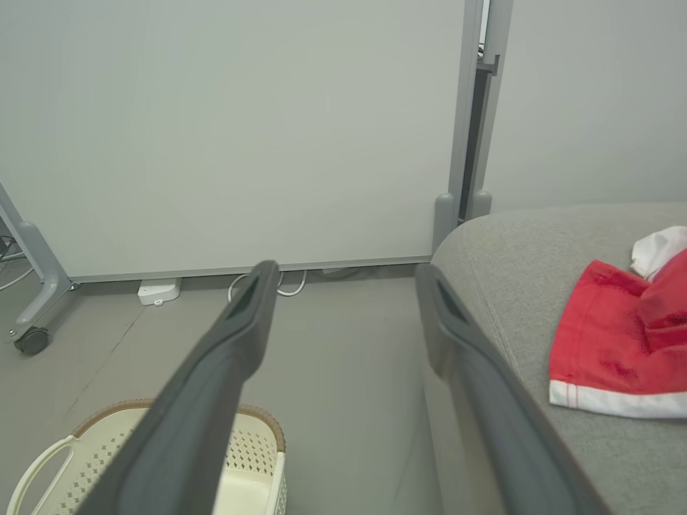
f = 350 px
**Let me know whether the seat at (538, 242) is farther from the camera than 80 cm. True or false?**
False.

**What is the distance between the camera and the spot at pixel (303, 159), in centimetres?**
70.7 cm.

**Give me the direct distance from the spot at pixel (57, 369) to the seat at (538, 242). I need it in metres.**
0.940 m.

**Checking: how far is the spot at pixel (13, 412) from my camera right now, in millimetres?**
658 mm.

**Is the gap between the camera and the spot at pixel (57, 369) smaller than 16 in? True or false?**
False.

